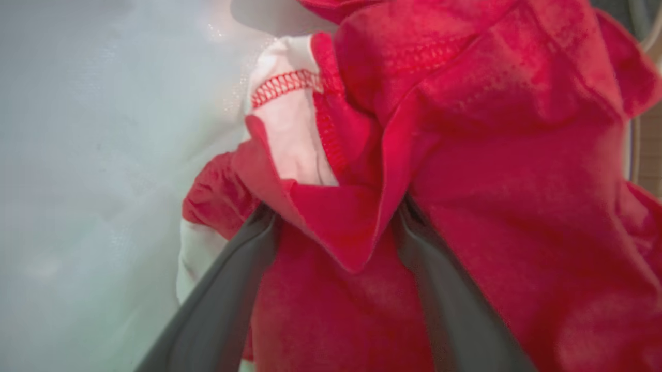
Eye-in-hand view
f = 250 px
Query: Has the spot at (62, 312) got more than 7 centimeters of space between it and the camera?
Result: Yes
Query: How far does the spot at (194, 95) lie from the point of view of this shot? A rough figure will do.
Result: About 12 centimeters
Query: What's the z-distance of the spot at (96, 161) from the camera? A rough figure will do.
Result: About 10 centimeters
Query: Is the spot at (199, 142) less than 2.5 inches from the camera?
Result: No
